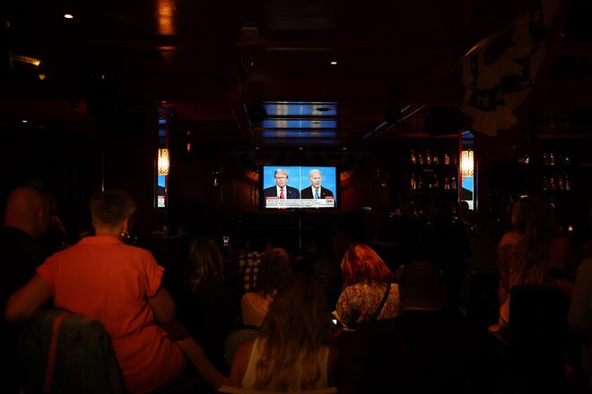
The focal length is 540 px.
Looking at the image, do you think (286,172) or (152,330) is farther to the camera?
(286,172)

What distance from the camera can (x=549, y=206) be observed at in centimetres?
334

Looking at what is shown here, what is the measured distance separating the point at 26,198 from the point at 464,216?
7415 millimetres

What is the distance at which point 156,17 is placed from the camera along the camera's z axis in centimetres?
501

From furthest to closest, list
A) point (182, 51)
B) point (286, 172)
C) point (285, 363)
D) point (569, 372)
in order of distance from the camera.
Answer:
1. point (286, 172)
2. point (182, 51)
3. point (569, 372)
4. point (285, 363)

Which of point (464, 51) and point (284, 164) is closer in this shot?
point (464, 51)

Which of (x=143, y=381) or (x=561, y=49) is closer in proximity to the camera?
(x=143, y=381)

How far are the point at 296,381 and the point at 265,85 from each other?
6.28m

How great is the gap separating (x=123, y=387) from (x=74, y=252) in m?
0.55

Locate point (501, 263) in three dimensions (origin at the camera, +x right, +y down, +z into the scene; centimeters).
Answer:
(131, 43, 342)

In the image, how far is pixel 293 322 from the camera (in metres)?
1.96

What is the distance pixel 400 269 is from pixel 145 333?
8.15 ft

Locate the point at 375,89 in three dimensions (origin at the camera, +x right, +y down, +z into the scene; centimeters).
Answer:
(120, -162, 810)

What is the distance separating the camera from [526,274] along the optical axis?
3.23 meters

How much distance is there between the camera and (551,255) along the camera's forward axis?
10.9ft

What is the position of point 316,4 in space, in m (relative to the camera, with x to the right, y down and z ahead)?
(0.17, -1.66, 4.61)

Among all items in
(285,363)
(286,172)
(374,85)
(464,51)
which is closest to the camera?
(285,363)

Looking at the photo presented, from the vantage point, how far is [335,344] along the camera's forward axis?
2217 mm

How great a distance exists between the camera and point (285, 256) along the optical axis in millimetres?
3602

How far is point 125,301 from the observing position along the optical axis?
2090 millimetres

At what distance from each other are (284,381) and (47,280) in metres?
0.99

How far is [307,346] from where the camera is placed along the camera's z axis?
6.34 feet

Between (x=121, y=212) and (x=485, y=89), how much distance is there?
2.07m
